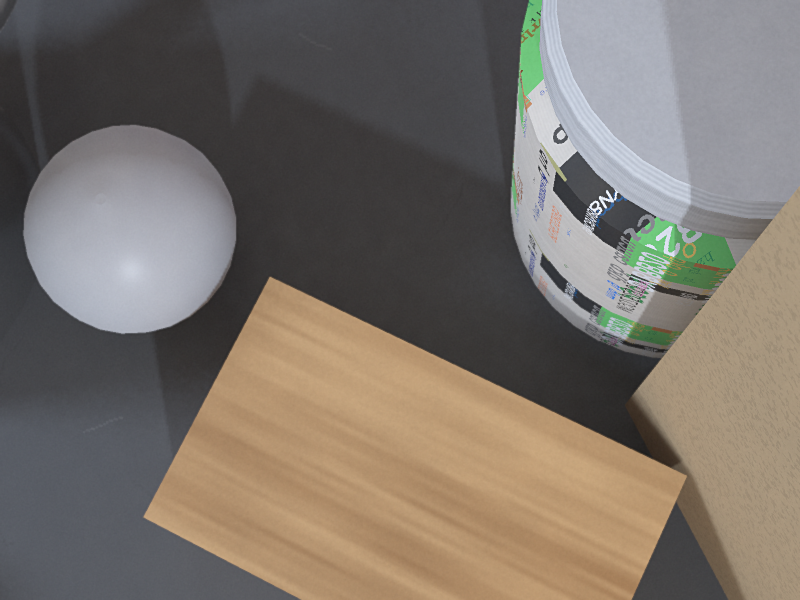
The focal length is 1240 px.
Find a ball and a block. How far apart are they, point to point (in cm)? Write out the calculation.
Ball: pixel (130, 229), depth ≈ 24.8 cm
Block: pixel (401, 474), depth ≈ 24.4 cm
Gap across the image ≈ 7.3 cm
Depth gap = 24.8 - 24.4 = 0.4 cm
Straight-line distance = √(gap across the image² + depth gap²) = √(7.3² + 0.4²) = 7.3 cm
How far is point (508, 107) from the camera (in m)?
0.294
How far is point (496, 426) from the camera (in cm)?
24.5
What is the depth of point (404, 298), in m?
0.286
